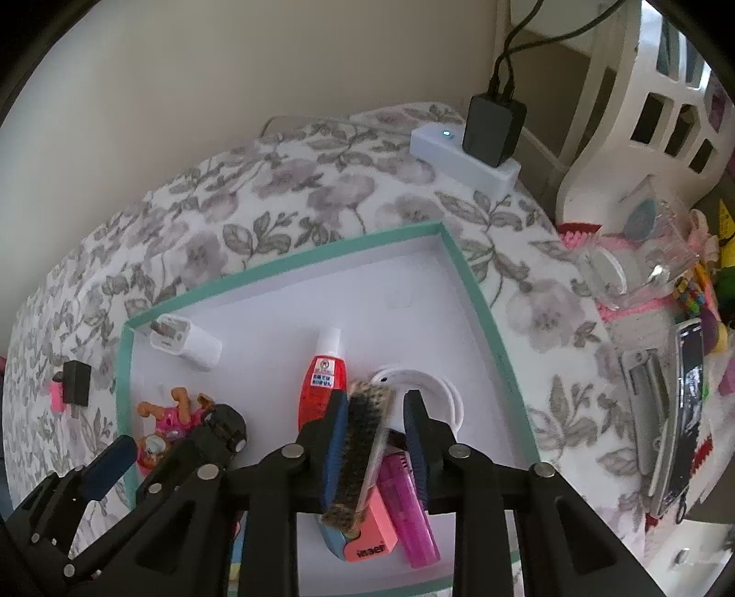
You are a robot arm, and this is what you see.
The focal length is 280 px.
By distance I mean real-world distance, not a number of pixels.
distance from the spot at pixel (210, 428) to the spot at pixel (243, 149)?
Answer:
Around 36.2 cm.
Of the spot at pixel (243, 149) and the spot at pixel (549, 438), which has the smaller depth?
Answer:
The spot at pixel (549, 438).
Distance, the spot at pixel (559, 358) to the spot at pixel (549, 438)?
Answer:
Around 5.9 cm.
